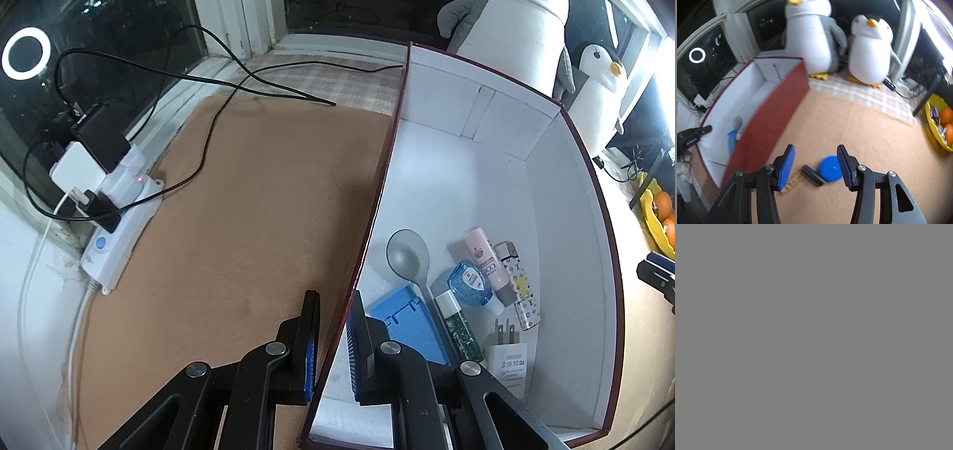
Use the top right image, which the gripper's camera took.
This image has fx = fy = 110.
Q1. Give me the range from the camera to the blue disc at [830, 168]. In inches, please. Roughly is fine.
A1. 7 inches.

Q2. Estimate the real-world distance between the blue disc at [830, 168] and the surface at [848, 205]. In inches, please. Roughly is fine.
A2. 4 inches.

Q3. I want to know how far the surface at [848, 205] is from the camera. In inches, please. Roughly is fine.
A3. 6 inches.

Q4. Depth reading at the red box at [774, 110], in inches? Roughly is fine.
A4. 7 inches.

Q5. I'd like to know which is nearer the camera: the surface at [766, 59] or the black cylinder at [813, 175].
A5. The black cylinder at [813, 175].

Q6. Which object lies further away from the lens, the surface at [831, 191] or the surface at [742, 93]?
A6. The surface at [742, 93].

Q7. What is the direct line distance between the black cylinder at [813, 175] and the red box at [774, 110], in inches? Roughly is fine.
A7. 5 inches.

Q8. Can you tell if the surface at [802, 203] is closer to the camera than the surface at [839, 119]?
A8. Yes.

